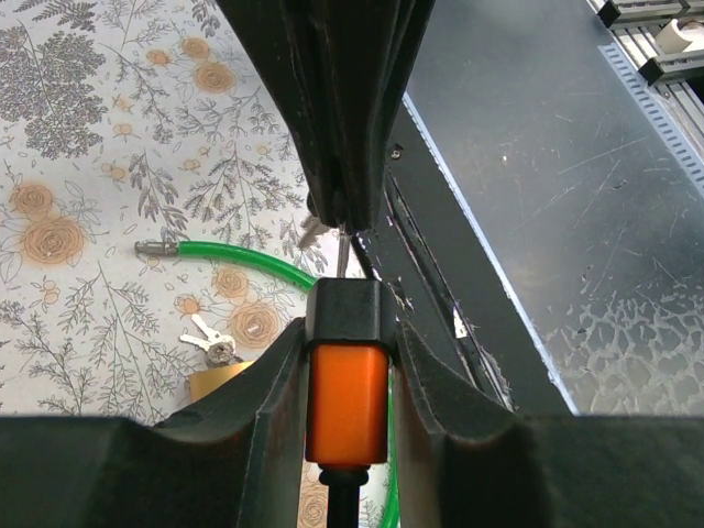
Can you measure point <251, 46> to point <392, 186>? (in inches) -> 14.7
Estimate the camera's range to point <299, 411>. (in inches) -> 4.1
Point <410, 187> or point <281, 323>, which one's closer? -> point <281, 323>
